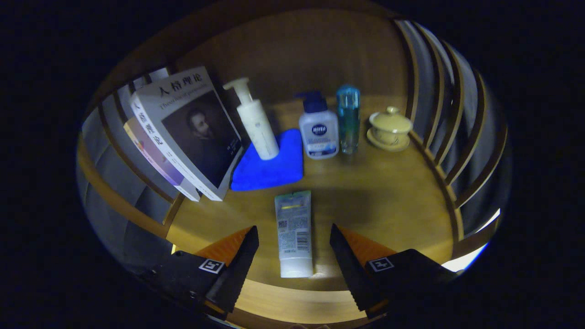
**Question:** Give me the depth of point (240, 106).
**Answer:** I'd estimate 21.3 centimeters.

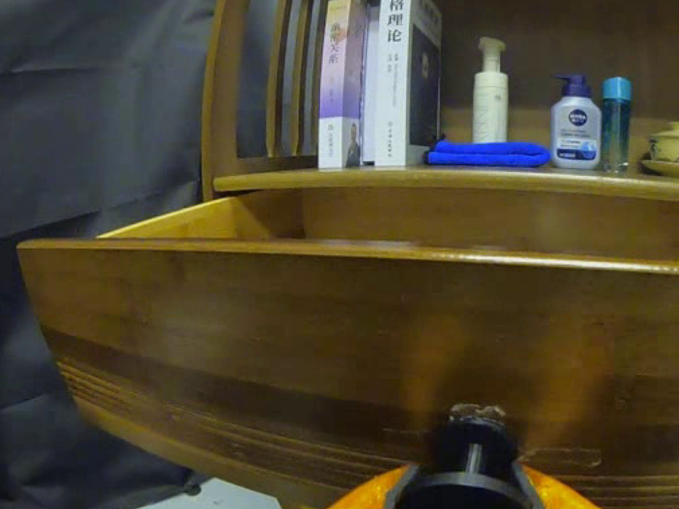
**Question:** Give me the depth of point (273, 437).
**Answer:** I'd estimate 16.6 centimeters.

